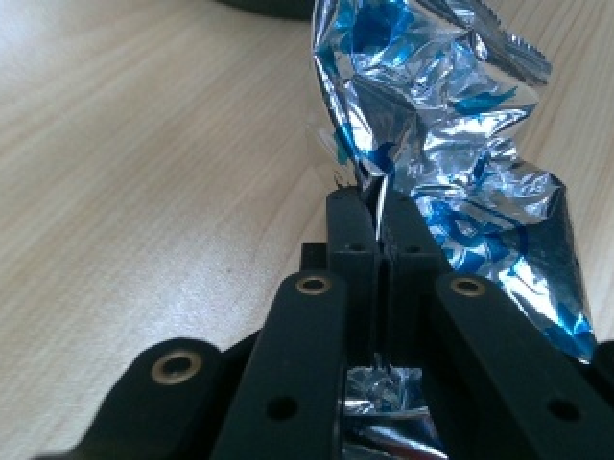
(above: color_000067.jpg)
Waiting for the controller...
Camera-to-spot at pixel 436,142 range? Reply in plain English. Approximately 12 centimetres.
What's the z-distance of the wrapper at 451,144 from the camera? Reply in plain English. Roughly 12 centimetres from the viewpoint.
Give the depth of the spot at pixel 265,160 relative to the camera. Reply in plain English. About 15 centimetres from the camera.
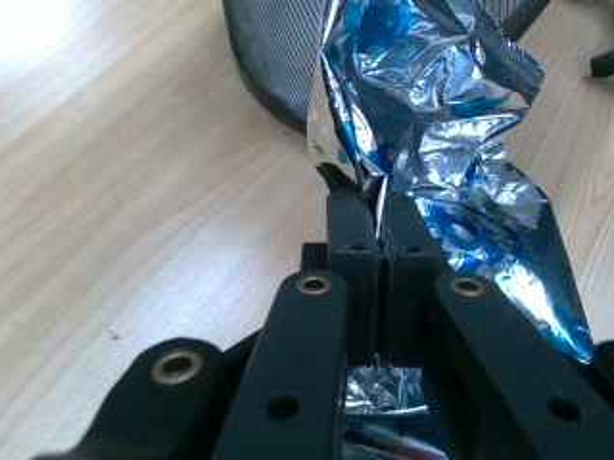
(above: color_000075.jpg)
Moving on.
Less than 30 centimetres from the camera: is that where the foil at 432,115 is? yes
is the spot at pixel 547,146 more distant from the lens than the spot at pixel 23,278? yes
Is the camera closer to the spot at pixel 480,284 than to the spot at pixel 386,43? yes
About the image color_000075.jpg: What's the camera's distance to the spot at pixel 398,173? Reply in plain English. Approximately 12 centimetres.
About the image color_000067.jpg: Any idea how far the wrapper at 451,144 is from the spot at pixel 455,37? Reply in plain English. Estimated: 3 centimetres.
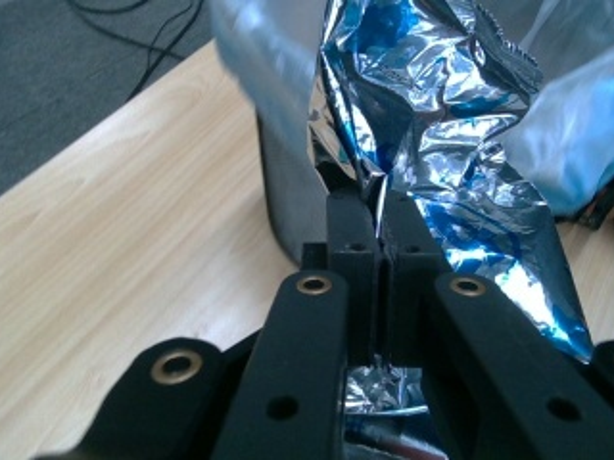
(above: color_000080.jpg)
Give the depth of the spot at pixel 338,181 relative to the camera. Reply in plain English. 13 centimetres from the camera.
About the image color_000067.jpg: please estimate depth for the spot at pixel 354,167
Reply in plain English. Its depth is about 12 centimetres.
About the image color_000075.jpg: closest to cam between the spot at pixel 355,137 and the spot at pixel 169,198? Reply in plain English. The spot at pixel 355,137 sits closer.
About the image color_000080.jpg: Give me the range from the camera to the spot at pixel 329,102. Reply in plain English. 13 centimetres, roughly.
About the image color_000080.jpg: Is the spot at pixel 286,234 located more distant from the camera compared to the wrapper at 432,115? yes
